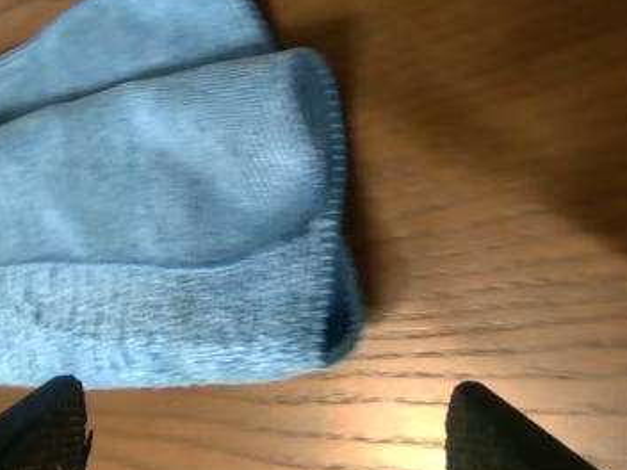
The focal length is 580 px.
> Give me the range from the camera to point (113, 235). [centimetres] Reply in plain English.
The z-distance from the camera to point (113, 235) is 18.5 cm.
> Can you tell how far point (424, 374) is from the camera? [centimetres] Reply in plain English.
Point (424, 374) lies at roughly 15.2 cm from the camera.
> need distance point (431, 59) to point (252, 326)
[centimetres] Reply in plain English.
The Euclidean distance from point (431, 59) to point (252, 326) measures 8.0 cm.
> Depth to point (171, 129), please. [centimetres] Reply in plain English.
The estimated depth of point (171, 129) from the camera is 16.4 cm.
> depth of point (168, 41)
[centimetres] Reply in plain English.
From the viewpoint of this photo, point (168, 41) is 17.5 cm away.
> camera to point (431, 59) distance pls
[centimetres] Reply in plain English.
Point (431, 59) is at a depth of 14.0 cm.
